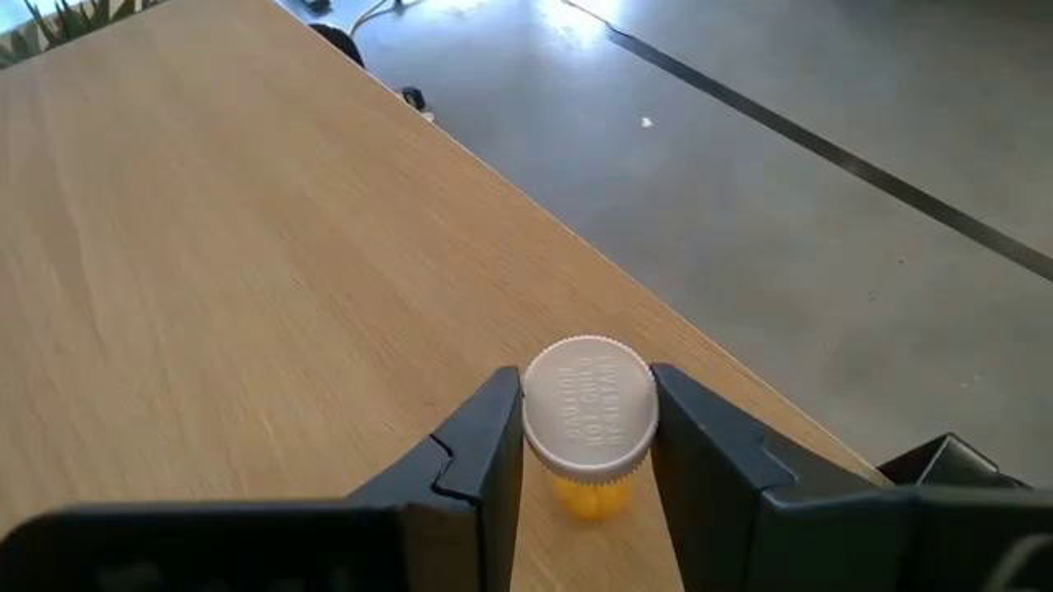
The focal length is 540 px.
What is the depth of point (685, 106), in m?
1.66
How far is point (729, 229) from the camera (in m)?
1.38
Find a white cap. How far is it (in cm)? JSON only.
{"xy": [589, 400], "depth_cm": 9.6}
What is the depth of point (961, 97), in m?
1.63
